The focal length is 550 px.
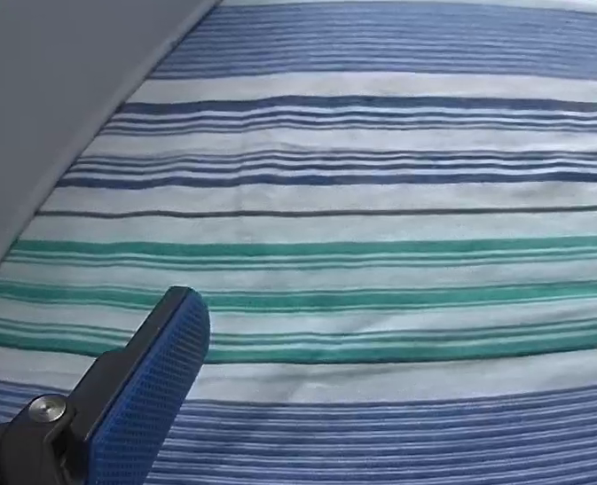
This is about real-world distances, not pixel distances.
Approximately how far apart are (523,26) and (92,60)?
8.57 inches

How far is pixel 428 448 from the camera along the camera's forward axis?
0.591ft

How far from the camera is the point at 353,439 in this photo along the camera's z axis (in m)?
0.185

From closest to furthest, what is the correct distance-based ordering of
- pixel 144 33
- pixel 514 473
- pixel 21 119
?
pixel 514 473 < pixel 21 119 < pixel 144 33

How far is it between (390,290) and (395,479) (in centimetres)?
7.2

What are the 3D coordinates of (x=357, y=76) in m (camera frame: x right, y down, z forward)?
(0.027, -0.078, 0.248)

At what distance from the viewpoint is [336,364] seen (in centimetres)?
19.6

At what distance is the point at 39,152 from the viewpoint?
8.72 inches

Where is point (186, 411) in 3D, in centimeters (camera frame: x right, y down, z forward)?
(-4.3, 6.3, 19.3)

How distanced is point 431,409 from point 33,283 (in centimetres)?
17.1

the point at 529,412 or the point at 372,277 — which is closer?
the point at 529,412

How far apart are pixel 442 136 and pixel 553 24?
10.2 cm

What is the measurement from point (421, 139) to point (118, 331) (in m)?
0.152

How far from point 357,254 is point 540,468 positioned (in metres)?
0.107

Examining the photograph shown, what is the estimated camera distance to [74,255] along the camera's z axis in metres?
0.225

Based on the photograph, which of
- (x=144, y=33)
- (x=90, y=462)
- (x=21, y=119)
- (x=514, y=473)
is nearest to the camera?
(x=90, y=462)

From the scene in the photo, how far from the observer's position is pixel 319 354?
199 mm

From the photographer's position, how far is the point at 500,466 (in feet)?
0.572

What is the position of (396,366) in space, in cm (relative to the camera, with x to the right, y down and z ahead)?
(3.4, 4.6, 19.4)

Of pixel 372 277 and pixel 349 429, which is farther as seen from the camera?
pixel 372 277

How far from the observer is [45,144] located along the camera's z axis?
22.2 cm

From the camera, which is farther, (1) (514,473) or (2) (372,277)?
(2) (372,277)

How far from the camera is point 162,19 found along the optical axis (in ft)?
0.810
